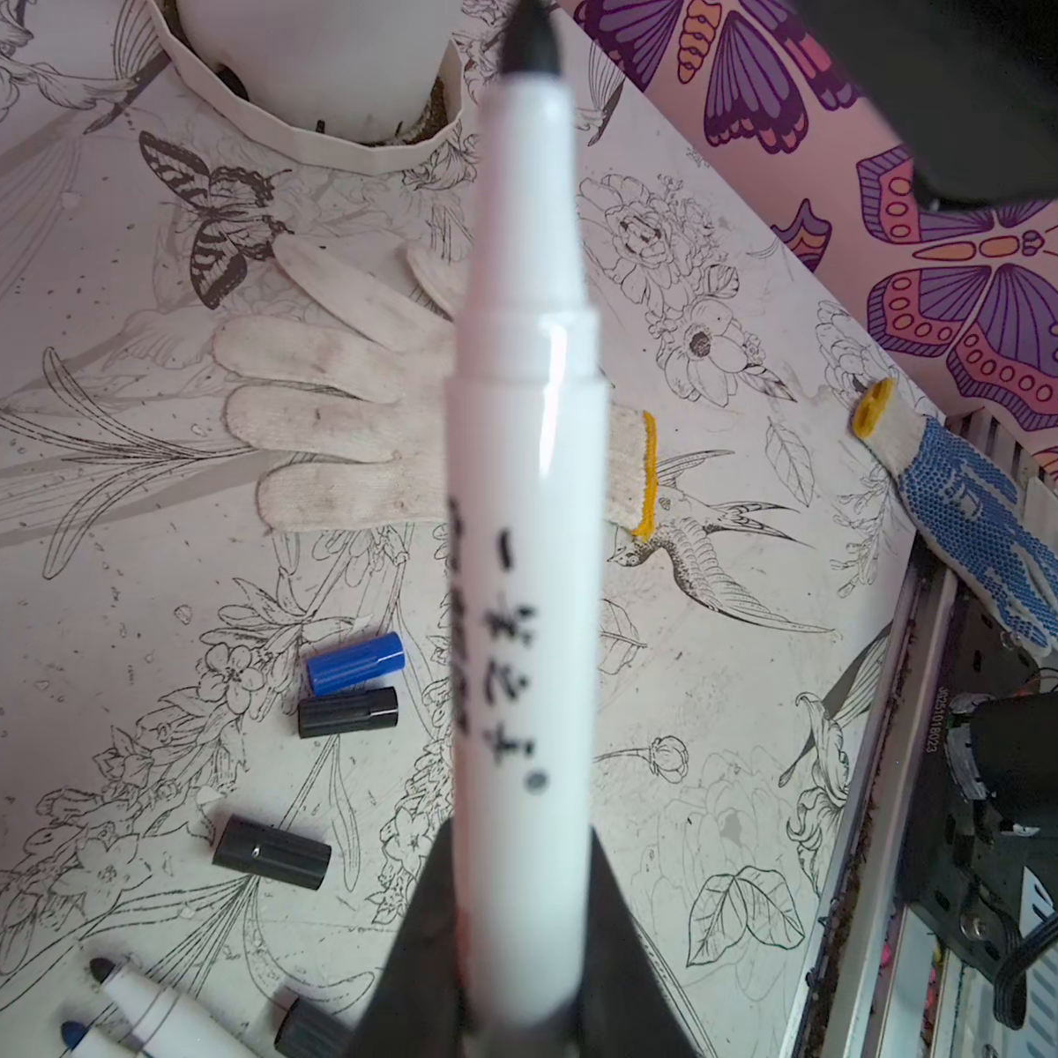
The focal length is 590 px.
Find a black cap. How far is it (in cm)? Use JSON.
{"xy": [262, 850], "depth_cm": 18.6}
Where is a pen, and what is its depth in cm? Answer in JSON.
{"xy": [526, 387], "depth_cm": 4.5}
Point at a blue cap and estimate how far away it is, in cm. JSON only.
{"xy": [339, 670], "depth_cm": 21.5}
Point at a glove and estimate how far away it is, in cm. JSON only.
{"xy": [956, 490], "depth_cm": 41.7}
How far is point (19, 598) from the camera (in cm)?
19.1
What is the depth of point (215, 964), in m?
0.180
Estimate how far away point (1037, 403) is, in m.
0.487
